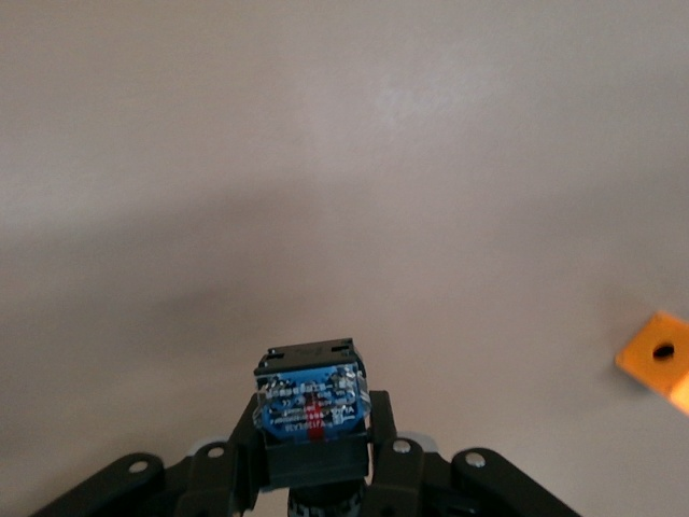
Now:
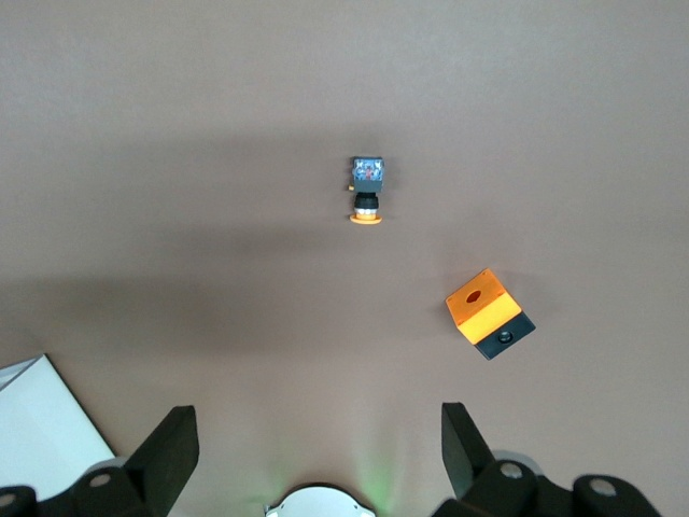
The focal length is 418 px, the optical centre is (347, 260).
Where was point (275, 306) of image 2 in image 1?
[412, 417]
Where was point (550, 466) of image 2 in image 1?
out of view
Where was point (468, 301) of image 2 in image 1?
[657, 357]
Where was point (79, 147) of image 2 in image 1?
[149, 282]
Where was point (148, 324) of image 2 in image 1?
hidden
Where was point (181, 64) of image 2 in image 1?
[263, 157]
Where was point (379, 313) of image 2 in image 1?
[538, 395]
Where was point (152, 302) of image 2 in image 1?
hidden
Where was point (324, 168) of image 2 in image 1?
[449, 240]
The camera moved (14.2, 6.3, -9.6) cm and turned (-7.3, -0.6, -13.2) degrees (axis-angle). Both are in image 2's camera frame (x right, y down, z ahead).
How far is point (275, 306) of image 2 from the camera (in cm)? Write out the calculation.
Same point in image 1: (412, 417)
Lens distortion: small
Corrected for the turn = (412, 417) rotated by (7.3, 0.6, 13.2) degrees = (384, 370)
Parallax in x = 384 - 275 = 109 px
Pixels from centre = 384 - 347 = 37 px
Depth = (focal length × move right - pixels from centre × move ahead) / parallax = (418 × 14.2 - 37 × (-9.6)) / 109 = (5935.6 - (-355.2)) / 109 = 6290.8 / 109 = 57.7 cm
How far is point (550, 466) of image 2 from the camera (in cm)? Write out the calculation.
Same point in image 1: out of view, so can't triangulate
Estimated depth ≈ 67.9 cm
